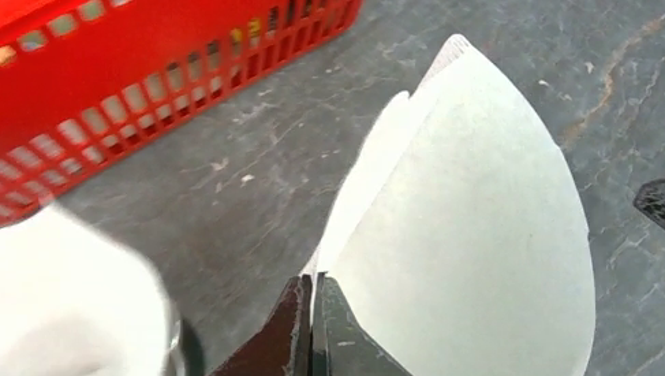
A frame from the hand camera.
Query: Looking from the camera, how much further away is the point at (511, 38) than the point at (408, 308) in centimetres? Format: JSON
Result: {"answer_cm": 37.0}
Query: Is the point at (372, 114) more distant from the camera than 30 centimeters? Format: JSON
Result: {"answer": true}
Query: Which one is more in the foreground, the point at (428, 47) or the point at (17, 231)? Format: JSON
Result: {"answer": "point at (17, 231)"}
Query: Please tell me whether the point at (0, 220) or the point at (6, 268) is farther from the camera. Format: JSON
Result: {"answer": "point at (0, 220)"}
Query: Estimate the real-world distance between the point at (17, 231) and the point at (408, 308). Use centimetres. Format: JSON
Result: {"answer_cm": 14.1}
